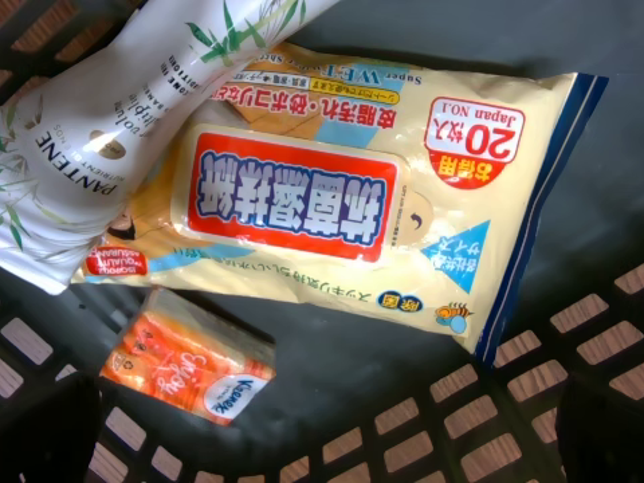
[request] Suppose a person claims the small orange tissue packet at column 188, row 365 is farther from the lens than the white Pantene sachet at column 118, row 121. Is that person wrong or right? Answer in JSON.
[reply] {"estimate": "right"}
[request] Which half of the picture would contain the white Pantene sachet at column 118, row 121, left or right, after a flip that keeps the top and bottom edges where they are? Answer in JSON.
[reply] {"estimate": "right"}
